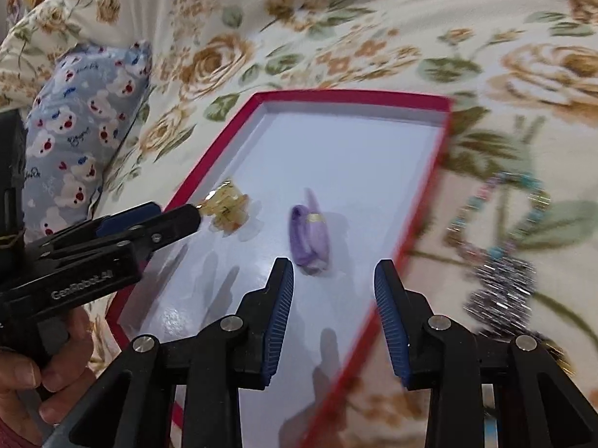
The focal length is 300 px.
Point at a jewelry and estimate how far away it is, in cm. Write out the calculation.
Position in the image: (226, 203)
Edge pixels: (212, 220), (243, 193)
Size in the image = √((243 − 212)² + (220 − 193)²) = 41 px
Real size ≈ 3.5 cm
Distance from the camera = focal length × real size / size in the image = 300 × 3.5 / 41 = 25.6 cm
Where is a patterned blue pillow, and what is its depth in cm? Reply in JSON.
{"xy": [83, 113], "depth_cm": 46.5}
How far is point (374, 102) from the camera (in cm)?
24.5
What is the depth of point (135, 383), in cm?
5.0
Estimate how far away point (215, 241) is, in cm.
24.4
